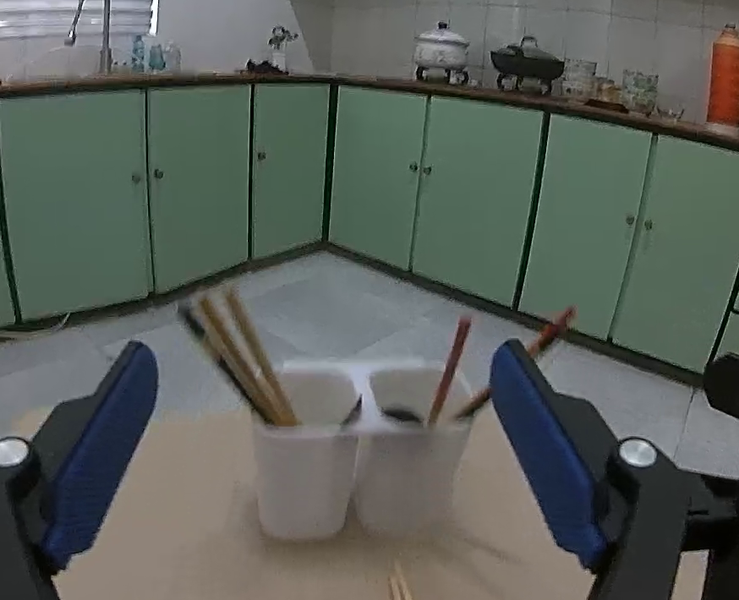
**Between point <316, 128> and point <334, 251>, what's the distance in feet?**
1.9 ft

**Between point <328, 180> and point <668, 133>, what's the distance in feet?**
4.7 ft

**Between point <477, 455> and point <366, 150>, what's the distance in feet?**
5.7 ft

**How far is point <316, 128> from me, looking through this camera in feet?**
6.8 ft

